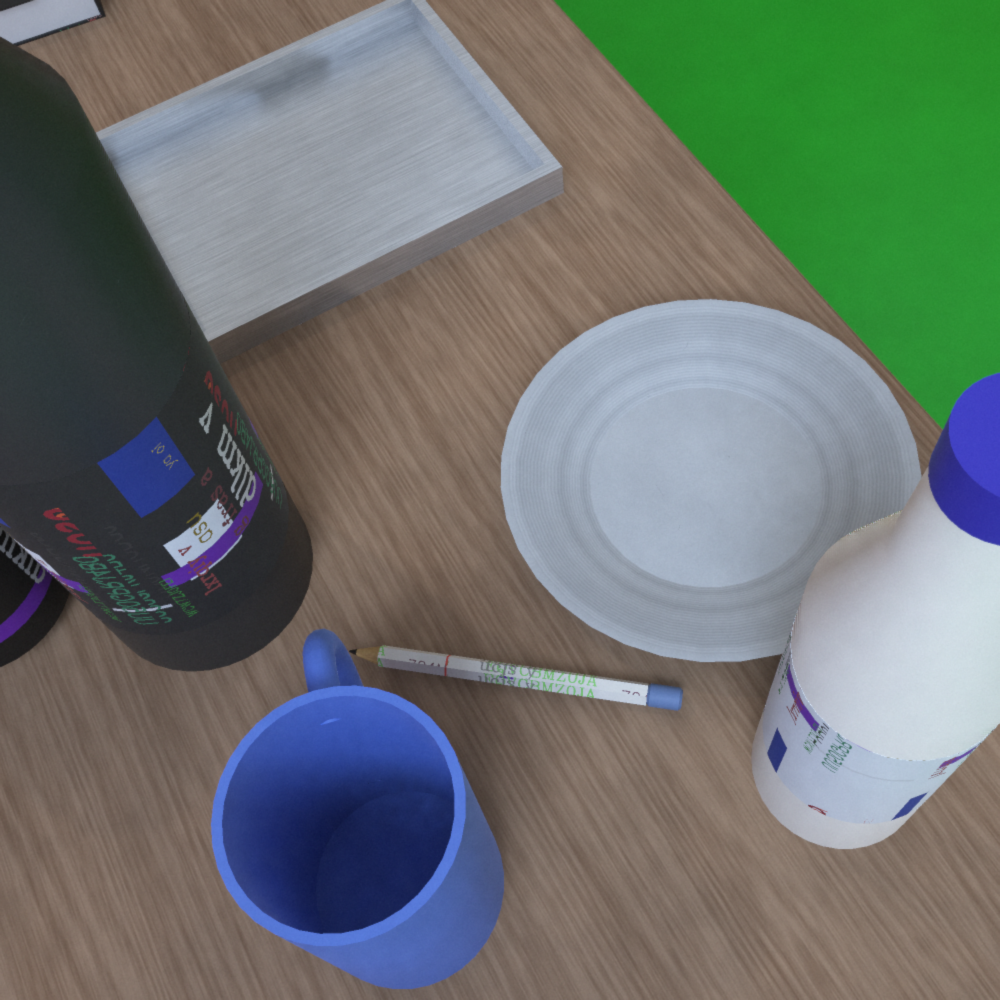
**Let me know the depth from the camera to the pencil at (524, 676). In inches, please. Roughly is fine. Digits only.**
17

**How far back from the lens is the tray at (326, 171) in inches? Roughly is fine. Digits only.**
23

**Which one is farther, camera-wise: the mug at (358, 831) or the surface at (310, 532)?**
surface at (310, 532)

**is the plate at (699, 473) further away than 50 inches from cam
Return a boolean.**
false

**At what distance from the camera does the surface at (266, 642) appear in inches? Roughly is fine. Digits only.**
18

